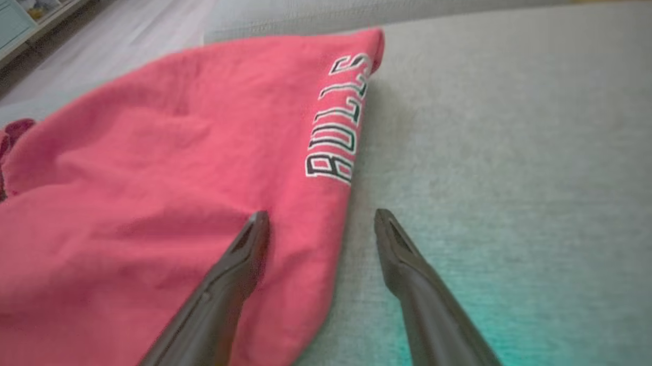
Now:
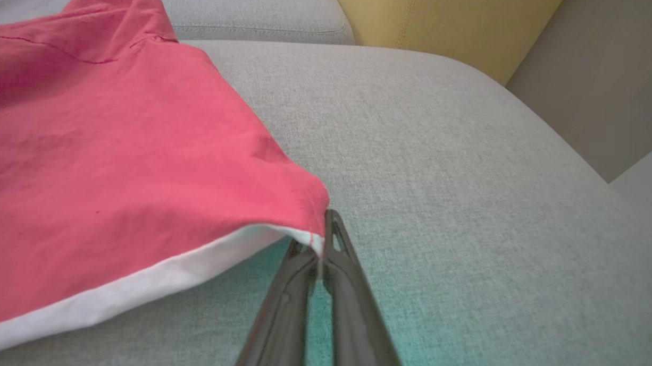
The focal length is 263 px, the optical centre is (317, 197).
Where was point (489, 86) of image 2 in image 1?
out of view
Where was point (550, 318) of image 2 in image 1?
out of view
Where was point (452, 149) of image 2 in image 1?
out of view
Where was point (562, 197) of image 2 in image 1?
out of view
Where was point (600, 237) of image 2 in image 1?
out of view
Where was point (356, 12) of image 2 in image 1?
out of view
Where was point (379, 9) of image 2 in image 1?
out of view
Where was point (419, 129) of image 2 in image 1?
out of view
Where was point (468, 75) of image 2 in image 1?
out of view
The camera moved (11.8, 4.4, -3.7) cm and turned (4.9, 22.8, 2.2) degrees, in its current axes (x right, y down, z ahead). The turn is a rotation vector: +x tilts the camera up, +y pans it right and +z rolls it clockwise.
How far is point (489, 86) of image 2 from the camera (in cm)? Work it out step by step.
Match in image 1: out of view, so can't triangulate
Estimated depth ≈ 31.4 cm
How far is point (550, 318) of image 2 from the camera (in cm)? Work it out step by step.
Match in image 1: out of view, so can't triangulate
Estimated depth ≈ 13.2 cm
